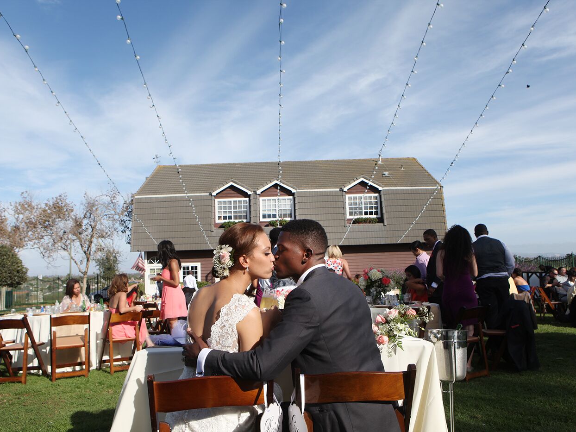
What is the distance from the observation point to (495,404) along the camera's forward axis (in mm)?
4946

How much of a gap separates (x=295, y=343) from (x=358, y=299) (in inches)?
16.9

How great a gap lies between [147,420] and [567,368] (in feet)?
19.3

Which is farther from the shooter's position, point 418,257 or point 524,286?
point 524,286

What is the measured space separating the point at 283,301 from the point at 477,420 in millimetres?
2304

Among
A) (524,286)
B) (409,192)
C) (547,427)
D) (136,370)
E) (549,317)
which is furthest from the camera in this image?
(409,192)

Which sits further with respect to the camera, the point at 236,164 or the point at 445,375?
the point at 236,164

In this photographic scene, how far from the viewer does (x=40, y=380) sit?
704 cm

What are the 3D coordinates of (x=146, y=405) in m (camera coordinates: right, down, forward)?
(-0.91, 1.22, 3.09)

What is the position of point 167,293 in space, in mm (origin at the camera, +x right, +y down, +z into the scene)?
(-1935, 1246, 7728)

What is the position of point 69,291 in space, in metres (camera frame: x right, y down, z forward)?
(-3.86, 1.33, 8.44)

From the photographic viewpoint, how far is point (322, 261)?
2.73 metres

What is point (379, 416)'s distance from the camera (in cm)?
231

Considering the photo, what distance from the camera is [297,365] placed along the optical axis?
2.46 metres

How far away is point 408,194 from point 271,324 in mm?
23505

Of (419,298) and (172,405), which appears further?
(419,298)

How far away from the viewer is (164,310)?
7774 mm

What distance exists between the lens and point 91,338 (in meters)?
7.79

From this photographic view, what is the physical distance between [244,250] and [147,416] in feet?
4.20

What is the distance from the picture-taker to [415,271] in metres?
7.88

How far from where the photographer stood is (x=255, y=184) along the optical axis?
25.8 metres

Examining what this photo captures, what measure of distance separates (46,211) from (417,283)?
30800 millimetres

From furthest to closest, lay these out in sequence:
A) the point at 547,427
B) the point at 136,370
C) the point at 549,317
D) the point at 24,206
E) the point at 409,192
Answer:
the point at 24,206, the point at 409,192, the point at 549,317, the point at 547,427, the point at 136,370
